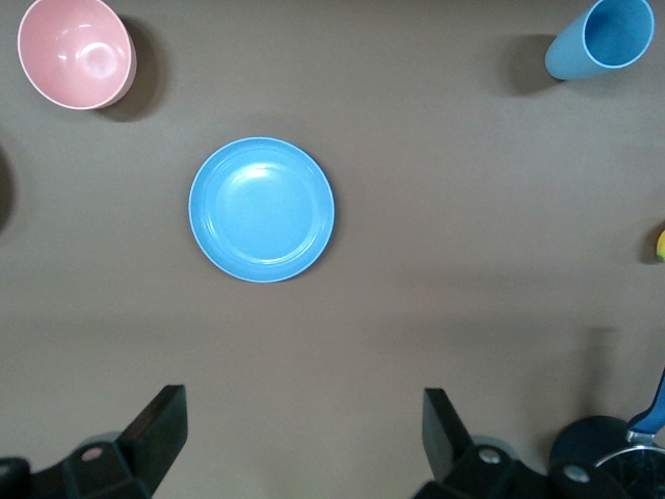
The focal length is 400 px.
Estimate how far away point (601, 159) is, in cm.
56.5
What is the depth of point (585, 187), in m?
0.571
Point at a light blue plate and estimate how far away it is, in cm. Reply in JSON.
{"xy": [262, 208], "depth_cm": 56.5}
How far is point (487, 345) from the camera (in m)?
0.611
